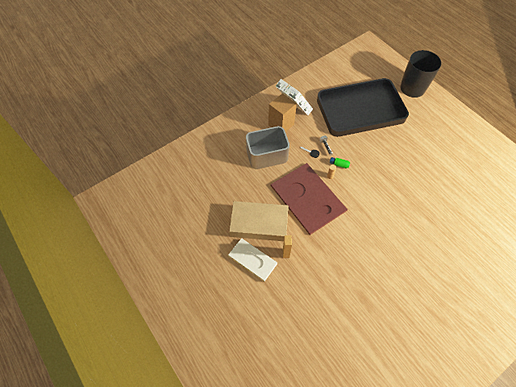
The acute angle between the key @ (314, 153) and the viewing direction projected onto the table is 59 deg.
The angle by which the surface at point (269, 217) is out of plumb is 90 deg.
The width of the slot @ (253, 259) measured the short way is 28 millimeters.
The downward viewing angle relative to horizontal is 61 deg.
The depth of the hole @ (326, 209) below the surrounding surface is 5 millimeters.
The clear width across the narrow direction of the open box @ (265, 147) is 72 millimeters.
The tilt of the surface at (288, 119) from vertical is 0 deg.
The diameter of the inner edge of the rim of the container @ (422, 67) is 87 millimeters.
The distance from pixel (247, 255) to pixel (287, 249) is 110 millimeters.
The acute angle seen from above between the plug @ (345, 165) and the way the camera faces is 71 deg.
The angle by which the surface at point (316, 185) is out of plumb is 90 deg.
